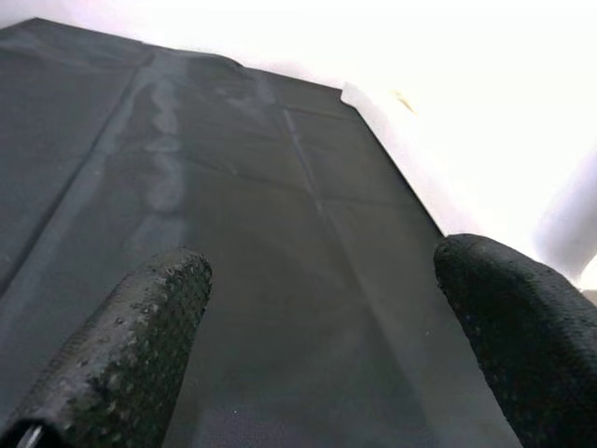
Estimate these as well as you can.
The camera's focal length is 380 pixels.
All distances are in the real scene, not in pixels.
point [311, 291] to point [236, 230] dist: 7.3 cm
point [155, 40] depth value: 63.7 cm
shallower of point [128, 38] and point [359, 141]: Point [359, 141]
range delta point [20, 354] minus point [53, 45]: -35.0 cm
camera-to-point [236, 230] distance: 27.3 cm
